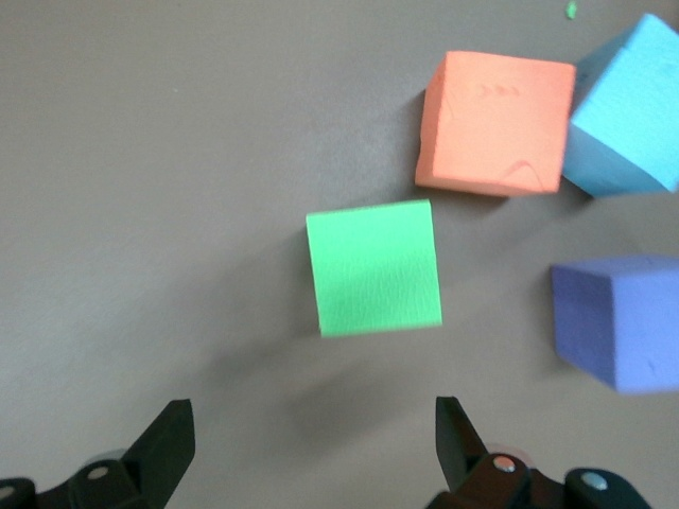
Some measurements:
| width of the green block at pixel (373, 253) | 6 cm |
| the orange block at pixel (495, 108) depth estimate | 20 cm |
